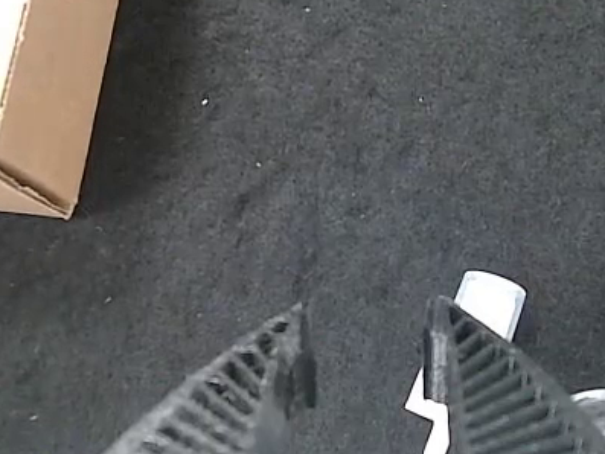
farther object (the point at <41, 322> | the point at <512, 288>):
point at <41, 322>
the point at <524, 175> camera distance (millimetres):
207
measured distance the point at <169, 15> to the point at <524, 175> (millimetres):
129
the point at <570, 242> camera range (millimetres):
199
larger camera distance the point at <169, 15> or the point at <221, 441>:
point at <169, 15>
